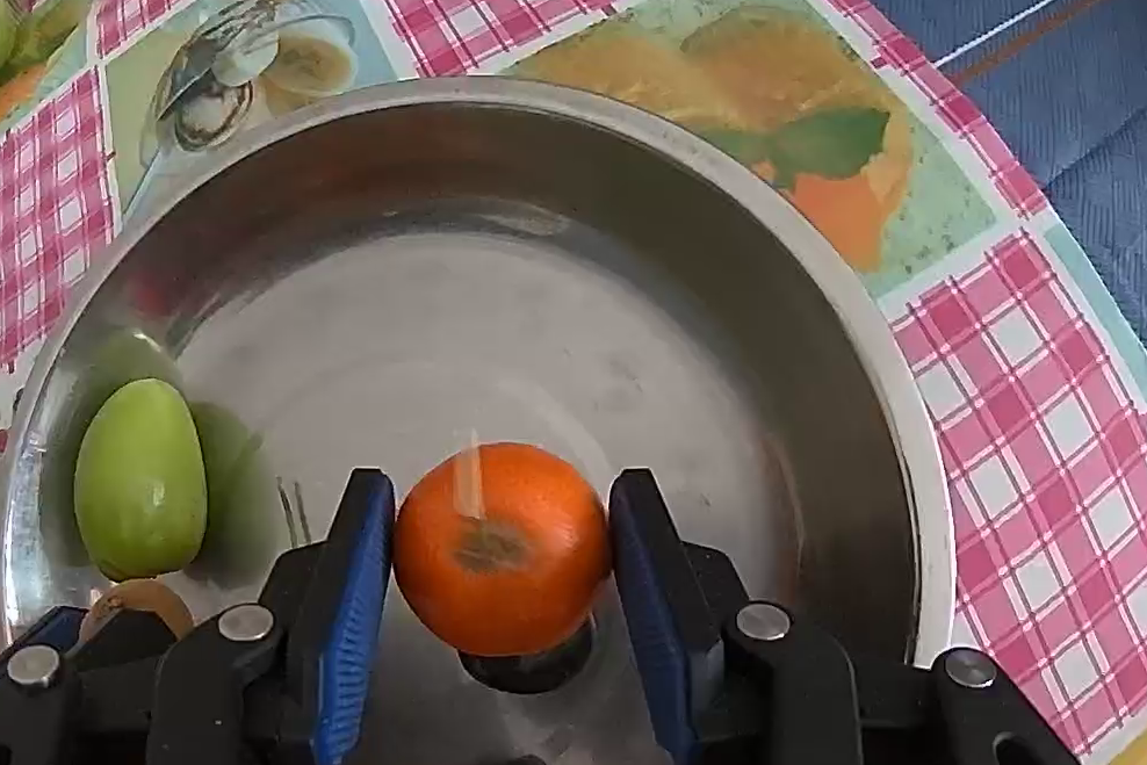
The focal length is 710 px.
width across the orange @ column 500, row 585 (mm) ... 34
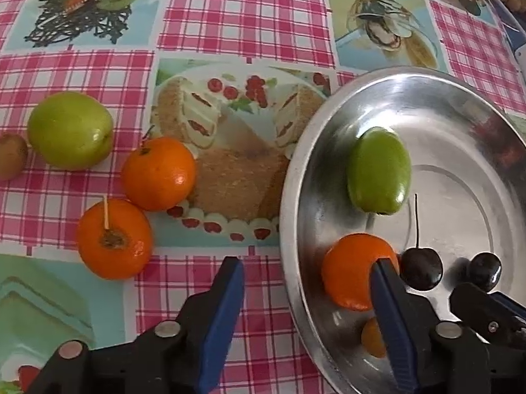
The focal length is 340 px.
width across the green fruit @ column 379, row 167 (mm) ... 36
